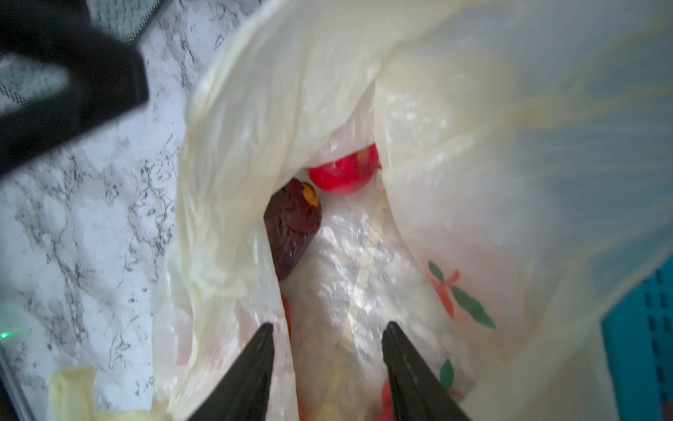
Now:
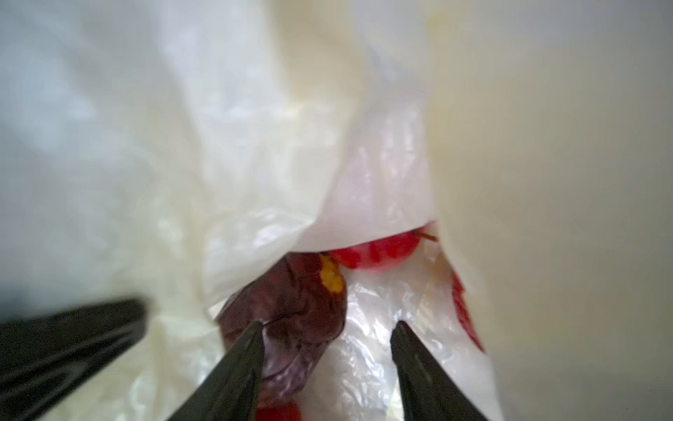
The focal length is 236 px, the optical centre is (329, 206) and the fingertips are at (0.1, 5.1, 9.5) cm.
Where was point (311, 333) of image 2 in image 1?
[297, 224]
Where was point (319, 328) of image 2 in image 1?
[300, 219]
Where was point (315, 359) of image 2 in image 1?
[299, 245]
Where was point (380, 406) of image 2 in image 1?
[345, 298]
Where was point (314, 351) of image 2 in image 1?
[298, 238]
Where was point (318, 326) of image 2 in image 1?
[299, 218]
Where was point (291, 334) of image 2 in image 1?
[284, 222]
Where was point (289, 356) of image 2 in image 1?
[282, 238]
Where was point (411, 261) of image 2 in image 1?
[367, 190]
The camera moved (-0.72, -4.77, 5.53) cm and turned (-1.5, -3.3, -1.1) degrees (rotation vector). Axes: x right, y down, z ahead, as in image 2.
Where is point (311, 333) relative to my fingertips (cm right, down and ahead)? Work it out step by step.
Same point in image 1: (297, 224)
Lens distortion: small
With the camera's turn undone = (297, 224) rotated by (1.5, 3.3, 1.1) degrees = (311, 217)
Shift in y = 217 − 333 = -116 px
Pixels from centre = 217 − 206 = 11 px
Depth = (focal length × move down − pixels from centre × move ahead) / shift = (236 × (-4.77) − 11 × 5.53) / (-116) = (-1125.72 − 60.83) / (-116) = -1186.55 / (-116) = 10.2 cm
Right of the camera ≈ -0.8 cm
Down from the camera ≈ 5.1 cm
Offset = (right, down, depth) − fingertips = (-0.8, 5.1, 10.2) − (0.1, 5.1, 9.5) = (-0.9, 0.0, 0.7) cm
Would the fingertips close on that exact spot? maybe
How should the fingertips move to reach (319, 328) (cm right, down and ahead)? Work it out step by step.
Same point in image 1: (300, 219)
Lens distortion: small
With the camera's turn undone = (300, 219) rotated by (1.5, 3.3, 1.1) degrees = (314, 212)
Shift in y = 212 − 328 = -116 px
Pixels from centre = 212 − 206 = 6 px
Depth = (focal length × move down − pixels from centre × move ahead) / shift = (236 × (-4.77) − 6 × 5.53) / (-116) = (-1125.72 − 33.18) / (-116) = -1158.9 / (-116) = 10.0 cm
Right of the camera ≈ -0.4 cm
Down from the camera ≈ 4.8 cm
Offset = (right, down, depth) − fingertips = (-0.4, 4.8, 10.0) − (0.1, 5.1, 9.5) = (-0.5, -0.3, 0.5) cm
Would the fingertips close on that exact spot? maybe
